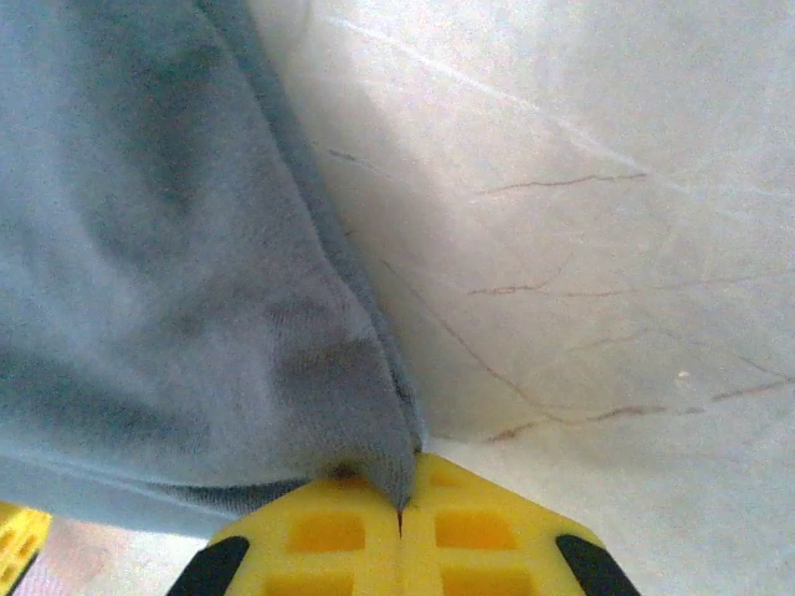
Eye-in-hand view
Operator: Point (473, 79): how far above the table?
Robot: ~0.0 centimetres
